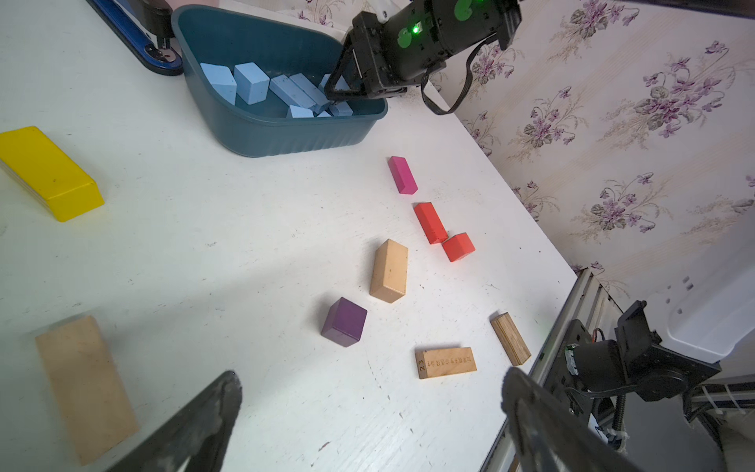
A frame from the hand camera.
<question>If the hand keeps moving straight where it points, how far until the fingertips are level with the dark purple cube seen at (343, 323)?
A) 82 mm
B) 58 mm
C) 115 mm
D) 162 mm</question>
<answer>C) 115 mm</answer>
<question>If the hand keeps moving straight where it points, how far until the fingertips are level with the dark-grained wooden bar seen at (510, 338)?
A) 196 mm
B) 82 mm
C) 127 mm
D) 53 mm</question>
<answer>A) 196 mm</answer>
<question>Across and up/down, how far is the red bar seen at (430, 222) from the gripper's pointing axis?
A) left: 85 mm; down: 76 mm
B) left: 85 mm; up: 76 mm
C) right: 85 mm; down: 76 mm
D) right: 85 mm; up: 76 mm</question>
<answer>C) right: 85 mm; down: 76 mm</answer>
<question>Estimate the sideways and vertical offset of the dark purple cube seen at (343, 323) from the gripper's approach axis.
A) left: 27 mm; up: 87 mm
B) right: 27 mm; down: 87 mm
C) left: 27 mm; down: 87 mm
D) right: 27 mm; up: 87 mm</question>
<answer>C) left: 27 mm; down: 87 mm</answer>
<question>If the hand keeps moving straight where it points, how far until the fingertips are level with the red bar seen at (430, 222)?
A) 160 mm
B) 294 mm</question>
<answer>B) 294 mm</answer>
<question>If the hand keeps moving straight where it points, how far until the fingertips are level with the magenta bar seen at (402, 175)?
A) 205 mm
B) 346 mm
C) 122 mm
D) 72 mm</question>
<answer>B) 346 mm</answer>
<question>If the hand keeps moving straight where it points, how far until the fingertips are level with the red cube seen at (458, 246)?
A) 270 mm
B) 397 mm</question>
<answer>A) 270 mm</answer>
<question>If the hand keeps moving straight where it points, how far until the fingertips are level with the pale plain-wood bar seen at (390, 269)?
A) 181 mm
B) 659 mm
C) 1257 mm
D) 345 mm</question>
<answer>A) 181 mm</answer>
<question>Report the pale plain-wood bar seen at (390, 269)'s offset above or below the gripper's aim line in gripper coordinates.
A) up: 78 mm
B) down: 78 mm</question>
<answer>B) down: 78 mm</answer>
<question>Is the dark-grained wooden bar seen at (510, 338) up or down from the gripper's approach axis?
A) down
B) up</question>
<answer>A) down</answer>
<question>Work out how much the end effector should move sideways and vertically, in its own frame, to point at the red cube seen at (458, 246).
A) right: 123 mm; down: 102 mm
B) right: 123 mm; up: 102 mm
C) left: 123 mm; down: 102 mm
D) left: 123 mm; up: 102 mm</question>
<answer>A) right: 123 mm; down: 102 mm</answer>
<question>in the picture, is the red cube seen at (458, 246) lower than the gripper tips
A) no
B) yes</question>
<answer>A) no</answer>
